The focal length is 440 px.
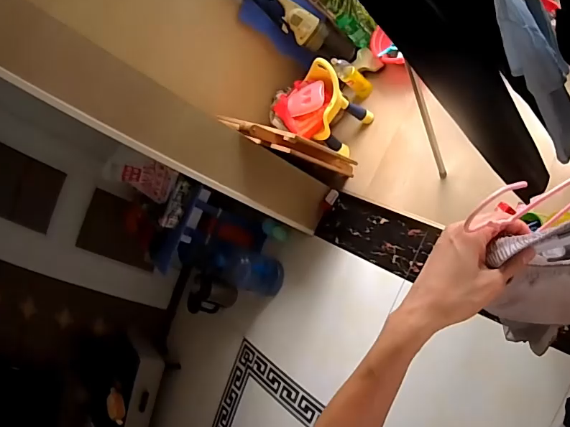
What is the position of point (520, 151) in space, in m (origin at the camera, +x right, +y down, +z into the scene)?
(0.684, -0.193, 1.165)

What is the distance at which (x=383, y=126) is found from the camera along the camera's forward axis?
212.3cm

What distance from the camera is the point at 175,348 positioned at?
9.281 ft

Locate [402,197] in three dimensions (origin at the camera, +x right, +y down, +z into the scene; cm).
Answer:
(51.6, -7.1, 189.9)

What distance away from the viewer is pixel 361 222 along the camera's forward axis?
80.22 inches

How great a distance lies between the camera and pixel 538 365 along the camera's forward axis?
4.043 ft

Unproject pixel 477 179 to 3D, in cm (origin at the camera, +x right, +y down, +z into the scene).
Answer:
(82.1, -15.3, 176.3)

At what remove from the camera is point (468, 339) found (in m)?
1.418

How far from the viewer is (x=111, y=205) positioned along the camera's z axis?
8.417 ft

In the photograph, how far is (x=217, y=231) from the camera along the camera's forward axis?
242.4 cm

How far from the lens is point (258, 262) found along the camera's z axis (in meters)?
2.314

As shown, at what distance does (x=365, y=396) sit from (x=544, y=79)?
0.609m

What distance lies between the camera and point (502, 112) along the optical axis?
1050 millimetres
